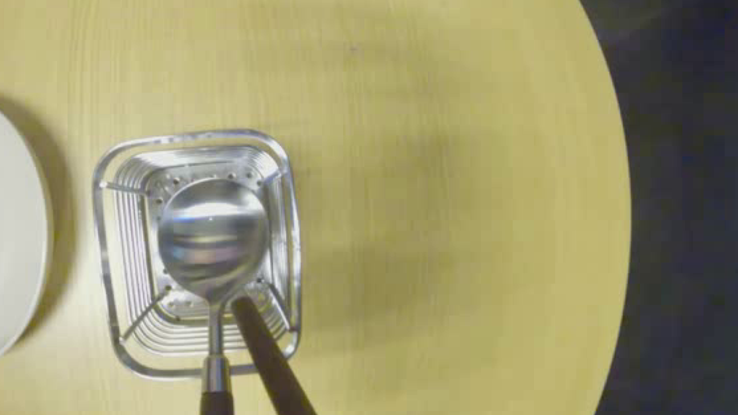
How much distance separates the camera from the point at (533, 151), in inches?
13.3
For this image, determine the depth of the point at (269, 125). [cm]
26.8
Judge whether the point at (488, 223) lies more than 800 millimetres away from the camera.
no
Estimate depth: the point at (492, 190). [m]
0.318
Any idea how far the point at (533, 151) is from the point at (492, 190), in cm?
6.1
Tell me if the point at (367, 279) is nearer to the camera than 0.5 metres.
yes
